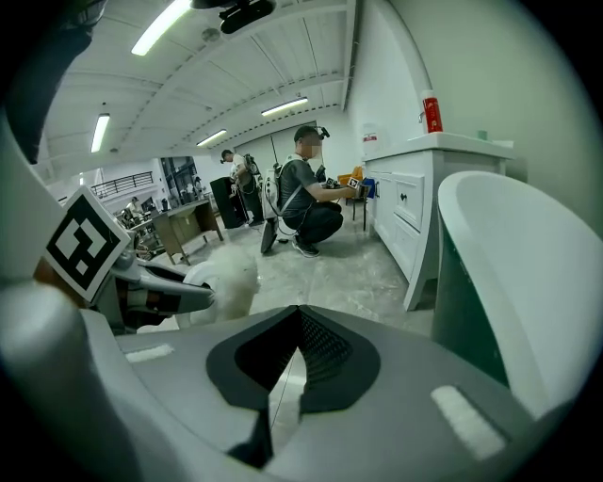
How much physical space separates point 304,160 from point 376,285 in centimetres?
100.7

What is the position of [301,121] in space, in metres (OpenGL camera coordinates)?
(-0.031, 3.530, -3.644)

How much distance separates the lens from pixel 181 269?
145.7cm

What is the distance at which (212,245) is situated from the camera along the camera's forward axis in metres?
2.013

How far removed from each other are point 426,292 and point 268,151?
16.639 feet

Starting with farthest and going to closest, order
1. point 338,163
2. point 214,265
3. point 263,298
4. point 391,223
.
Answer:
point 338,163 > point 263,298 > point 391,223 > point 214,265

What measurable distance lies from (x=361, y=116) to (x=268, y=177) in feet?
8.480

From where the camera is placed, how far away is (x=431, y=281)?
0.701m

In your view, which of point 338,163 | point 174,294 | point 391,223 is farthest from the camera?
point 338,163

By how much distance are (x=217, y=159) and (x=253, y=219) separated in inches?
143.57

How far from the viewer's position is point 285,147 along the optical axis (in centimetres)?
409.1

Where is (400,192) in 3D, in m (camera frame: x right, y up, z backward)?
(0.477, 0.218, -0.591)

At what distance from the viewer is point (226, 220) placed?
8.684 feet

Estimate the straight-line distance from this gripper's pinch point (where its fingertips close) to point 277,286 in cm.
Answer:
95.0

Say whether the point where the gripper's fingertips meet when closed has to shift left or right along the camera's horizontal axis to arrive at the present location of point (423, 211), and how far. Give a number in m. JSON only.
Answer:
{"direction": "right", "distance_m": 0.459}

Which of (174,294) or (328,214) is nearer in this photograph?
(174,294)

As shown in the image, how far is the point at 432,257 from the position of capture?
46.2 cm

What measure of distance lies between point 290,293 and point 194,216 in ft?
6.692

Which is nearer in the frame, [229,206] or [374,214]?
[374,214]

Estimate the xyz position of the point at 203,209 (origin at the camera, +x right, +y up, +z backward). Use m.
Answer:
(-1.523, 0.433, -1.917)

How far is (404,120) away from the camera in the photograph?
0.933 m

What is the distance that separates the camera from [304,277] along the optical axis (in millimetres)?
1033

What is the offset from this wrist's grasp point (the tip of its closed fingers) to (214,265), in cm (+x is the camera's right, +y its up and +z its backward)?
(-11.2, 1.6, -6.7)

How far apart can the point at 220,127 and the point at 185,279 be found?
4.667m

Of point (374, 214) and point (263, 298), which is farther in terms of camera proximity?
point (374, 214)

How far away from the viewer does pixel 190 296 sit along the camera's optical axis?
0.425 ft

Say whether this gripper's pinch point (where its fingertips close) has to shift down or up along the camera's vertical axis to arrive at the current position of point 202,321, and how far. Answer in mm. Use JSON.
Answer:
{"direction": "down", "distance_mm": 54}
